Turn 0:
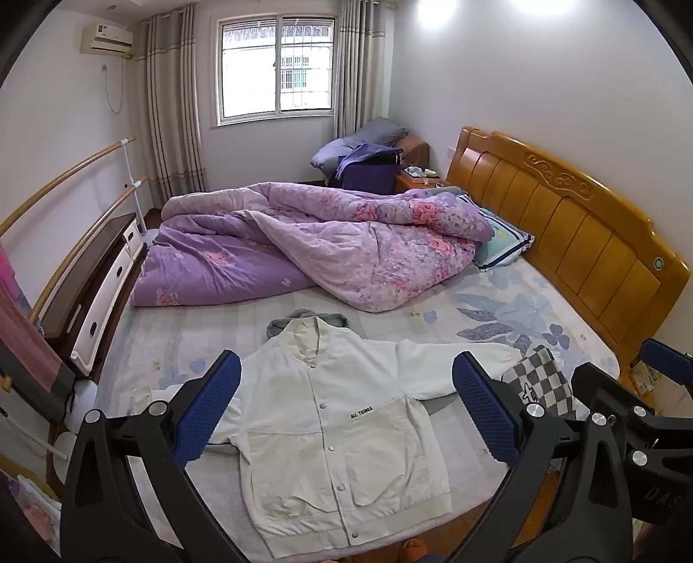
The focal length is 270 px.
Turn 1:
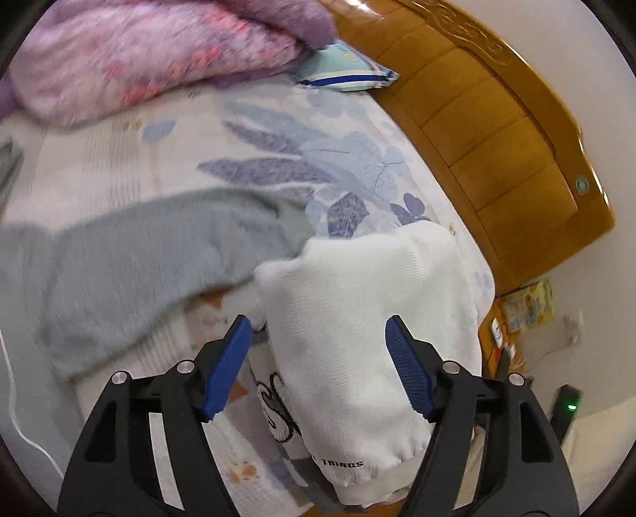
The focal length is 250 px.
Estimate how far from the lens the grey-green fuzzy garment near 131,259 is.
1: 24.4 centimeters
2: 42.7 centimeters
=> 1: 24.4 centimeters
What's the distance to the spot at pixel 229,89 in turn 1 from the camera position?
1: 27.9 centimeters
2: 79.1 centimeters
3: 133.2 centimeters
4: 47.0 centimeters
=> 4: 47.0 centimeters
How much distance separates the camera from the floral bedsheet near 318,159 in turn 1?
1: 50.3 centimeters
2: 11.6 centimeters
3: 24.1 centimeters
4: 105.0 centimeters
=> 1: 50.3 centimeters
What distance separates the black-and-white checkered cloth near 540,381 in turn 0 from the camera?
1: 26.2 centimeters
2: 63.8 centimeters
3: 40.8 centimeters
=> 2: 63.8 centimeters
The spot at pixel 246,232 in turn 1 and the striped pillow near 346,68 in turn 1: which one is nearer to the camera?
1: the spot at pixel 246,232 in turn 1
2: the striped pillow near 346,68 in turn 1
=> 1: the spot at pixel 246,232 in turn 1
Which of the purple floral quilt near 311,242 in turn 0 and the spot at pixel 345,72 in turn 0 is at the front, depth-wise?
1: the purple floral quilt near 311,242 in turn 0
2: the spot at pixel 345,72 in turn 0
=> 1: the purple floral quilt near 311,242 in turn 0
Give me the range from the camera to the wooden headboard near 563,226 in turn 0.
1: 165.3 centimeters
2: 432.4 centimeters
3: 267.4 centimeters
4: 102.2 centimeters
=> 4: 102.2 centimeters
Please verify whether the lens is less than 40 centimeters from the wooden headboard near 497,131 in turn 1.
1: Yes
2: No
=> 2: No
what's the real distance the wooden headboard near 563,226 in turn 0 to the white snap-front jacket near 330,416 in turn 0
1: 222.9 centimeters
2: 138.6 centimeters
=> 2: 138.6 centimeters
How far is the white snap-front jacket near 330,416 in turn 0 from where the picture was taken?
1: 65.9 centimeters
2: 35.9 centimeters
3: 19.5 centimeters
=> 1: 65.9 centimeters
